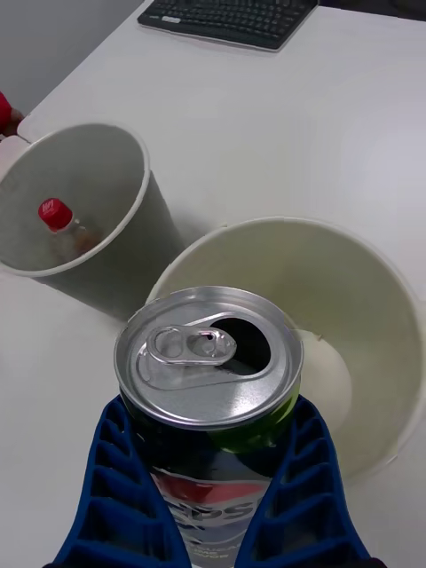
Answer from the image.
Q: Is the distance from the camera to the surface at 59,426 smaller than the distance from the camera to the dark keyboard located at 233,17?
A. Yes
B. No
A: A
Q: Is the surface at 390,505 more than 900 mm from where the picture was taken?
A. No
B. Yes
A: A
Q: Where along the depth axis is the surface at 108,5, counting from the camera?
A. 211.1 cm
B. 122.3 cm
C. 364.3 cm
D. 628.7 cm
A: B
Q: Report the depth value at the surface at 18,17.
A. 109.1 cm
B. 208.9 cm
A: A
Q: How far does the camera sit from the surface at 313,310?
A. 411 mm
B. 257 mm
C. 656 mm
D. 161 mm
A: A
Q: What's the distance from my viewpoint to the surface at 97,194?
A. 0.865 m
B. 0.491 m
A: B
